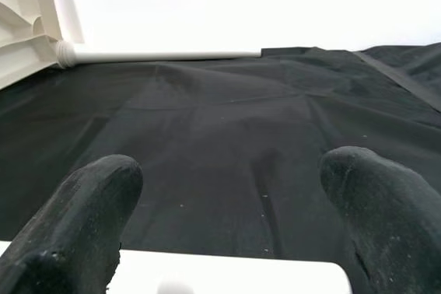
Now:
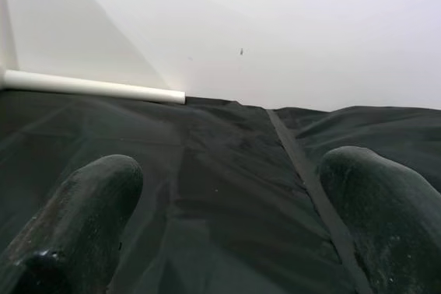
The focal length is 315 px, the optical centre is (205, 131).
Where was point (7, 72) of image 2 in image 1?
[76, 47]
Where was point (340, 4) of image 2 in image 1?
out of view
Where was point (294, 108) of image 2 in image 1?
[383, 46]
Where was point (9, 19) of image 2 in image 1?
out of view
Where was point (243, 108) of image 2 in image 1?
[329, 53]
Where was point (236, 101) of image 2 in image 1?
[316, 47]
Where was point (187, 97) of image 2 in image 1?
[262, 49]
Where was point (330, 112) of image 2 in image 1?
[427, 45]
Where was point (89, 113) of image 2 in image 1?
[175, 76]
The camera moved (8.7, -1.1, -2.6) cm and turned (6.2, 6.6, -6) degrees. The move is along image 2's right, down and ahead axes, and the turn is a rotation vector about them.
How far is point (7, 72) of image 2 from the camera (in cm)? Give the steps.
Same point in image 1: (76, 47)
Lens distortion: small
With the camera's turn undone = (76, 47) rotated by (-6.2, -6.6, 6) degrees = (44, 64)
Parallax in x = 44 − 7 = 37 px
Pixels from centre = 44 − 205 = -161 px
Depth = (focal length × move right − pixels from centre × move ahead) ÷ parallax = (315 × 8.7 − (-161) × (-2.6)) ÷ 37 = (2740.5 − 418.6) ÷ 37 = 2321.9 ÷ 37 = 62.8 cm
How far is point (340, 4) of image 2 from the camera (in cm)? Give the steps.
Same point in image 1: out of view, so can't triangulate
Depth by eye ≈ 57.1 cm
